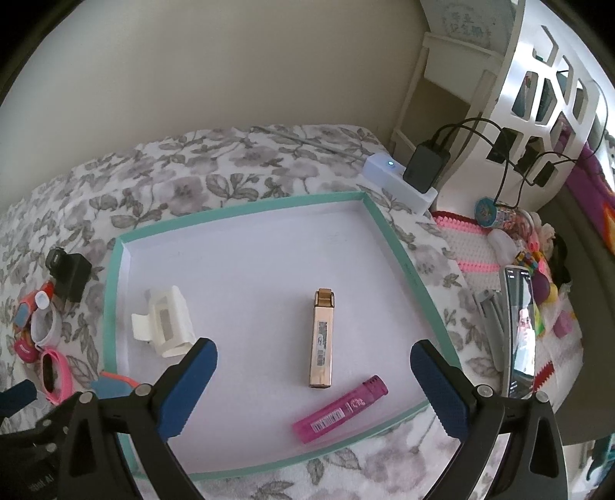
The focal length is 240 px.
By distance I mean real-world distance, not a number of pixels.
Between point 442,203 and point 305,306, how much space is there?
0.28m

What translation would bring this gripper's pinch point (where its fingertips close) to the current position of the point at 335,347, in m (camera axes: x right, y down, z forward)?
(0.020, 0.029, 0.067)

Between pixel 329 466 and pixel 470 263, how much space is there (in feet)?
1.06

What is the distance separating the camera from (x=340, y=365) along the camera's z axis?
188 millimetres

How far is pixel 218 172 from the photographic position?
0.991 ft

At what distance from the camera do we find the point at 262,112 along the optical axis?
0.40 metres

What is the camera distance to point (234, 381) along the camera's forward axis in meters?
0.17

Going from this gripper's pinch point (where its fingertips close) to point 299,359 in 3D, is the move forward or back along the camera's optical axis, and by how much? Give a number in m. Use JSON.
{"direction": "forward", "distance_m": 0.058}

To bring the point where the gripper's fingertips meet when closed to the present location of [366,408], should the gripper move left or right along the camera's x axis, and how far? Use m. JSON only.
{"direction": "right", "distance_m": 0.043}

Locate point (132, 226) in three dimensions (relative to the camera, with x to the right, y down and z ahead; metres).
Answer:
(-0.225, -0.056, 0.231)

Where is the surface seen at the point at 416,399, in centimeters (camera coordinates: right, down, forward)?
(9.6, 11.6, 17.8)

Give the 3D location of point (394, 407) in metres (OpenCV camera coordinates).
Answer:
(0.073, 0.118, 0.173)

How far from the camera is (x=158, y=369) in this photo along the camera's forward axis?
0.526ft

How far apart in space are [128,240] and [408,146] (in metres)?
0.54

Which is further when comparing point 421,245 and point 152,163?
point 152,163

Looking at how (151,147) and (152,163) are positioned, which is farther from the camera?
(151,147)

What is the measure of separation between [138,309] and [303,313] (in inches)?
6.42

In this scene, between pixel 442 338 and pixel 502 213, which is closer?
pixel 442 338

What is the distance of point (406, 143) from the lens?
17.63 inches

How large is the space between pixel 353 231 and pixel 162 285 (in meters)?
0.22

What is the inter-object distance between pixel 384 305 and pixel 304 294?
0.263 feet

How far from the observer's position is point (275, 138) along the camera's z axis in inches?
14.56

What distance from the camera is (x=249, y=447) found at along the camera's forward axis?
0.14m

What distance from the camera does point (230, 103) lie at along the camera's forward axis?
1.210ft

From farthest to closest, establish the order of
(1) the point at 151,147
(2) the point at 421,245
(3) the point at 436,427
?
(1) the point at 151,147
(2) the point at 421,245
(3) the point at 436,427

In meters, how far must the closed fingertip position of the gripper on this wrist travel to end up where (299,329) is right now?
0.07

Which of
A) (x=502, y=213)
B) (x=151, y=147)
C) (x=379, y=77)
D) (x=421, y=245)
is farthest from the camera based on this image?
(x=379, y=77)
